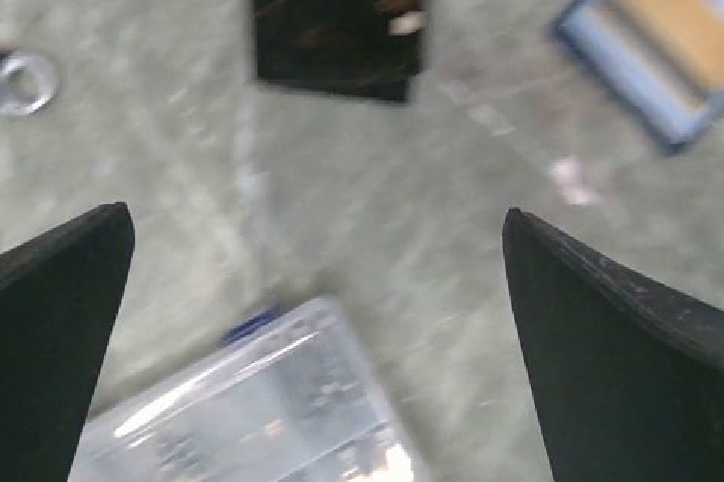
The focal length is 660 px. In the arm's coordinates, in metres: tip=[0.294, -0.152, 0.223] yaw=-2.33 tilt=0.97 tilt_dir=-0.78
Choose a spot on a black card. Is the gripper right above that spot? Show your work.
Black card: at (340, 24)
Going straight down, the gripper lands at: (319, 207)
Gap right in the picture ≈ 0.010 m
Gap up in the picture ≈ 0.101 m
Picture right, in the arm's axes = (cos(yaw), sin(yaw)) = (cos(-2.33), sin(-2.33)) = (-0.688, -0.725)
Picture up, in the arm's axes = (-sin(yaw), cos(yaw)) = (0.725, -0.688)
Move = gap right × picture right + gap up × picture up = 0.010 × (-0.688, -0.725) + 0.101 × (0.725, -0.688) = (0.066, -0.077) m
New position = tip + move = (0.294, -0.152) + (0.066, -0.077) = (0.360, -0.229) m
Distance to move = √(0.066² + (-0.077)²) = 0.101 m
Lined up (within 0.02 m)? 0.101 ≥ 0.02, so no
